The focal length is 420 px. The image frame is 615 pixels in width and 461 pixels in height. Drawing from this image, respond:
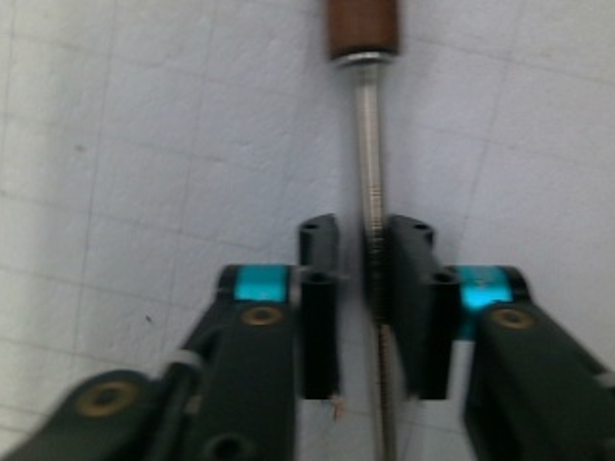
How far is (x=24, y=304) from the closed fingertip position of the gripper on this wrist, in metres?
0.091

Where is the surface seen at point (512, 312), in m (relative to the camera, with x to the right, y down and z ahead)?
(0.035, 0.014, 0.069)

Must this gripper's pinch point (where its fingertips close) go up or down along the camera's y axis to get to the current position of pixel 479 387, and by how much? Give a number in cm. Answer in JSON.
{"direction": "down", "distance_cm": 1.8}

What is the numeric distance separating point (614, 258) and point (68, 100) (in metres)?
0.145

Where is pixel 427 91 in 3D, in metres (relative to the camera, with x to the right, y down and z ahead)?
(0.029, -0.034, 0.100)

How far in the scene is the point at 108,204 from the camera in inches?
4.27

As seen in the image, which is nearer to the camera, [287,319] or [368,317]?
[287,319]

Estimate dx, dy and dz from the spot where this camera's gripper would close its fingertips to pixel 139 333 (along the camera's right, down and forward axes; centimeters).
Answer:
(-5.9, 2.0, 0.1)

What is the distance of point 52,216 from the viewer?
0.360 feet

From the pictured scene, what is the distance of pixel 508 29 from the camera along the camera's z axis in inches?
3.83

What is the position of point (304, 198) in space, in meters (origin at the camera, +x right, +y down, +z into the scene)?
(-0.001, -0.008, 0.106)

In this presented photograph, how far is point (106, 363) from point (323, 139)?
3.33 inches

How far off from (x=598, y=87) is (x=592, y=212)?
3.1 cm

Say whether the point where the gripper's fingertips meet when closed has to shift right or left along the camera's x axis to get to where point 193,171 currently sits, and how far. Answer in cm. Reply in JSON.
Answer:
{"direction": "left", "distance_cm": 4.3}

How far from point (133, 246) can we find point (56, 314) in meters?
0.029

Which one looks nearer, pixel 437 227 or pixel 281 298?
pixel 281 298

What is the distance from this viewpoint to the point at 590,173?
102 millimetres

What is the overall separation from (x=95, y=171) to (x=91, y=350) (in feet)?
0.159

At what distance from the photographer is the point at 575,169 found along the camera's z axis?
102 millimetres

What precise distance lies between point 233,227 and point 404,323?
0.051 meters

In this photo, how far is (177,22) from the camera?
10.1 centimetres

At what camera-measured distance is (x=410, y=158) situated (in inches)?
4.06

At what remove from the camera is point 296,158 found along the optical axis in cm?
10.5

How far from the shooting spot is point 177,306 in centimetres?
11.2

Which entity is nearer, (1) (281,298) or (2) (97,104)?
(1) (281,298)
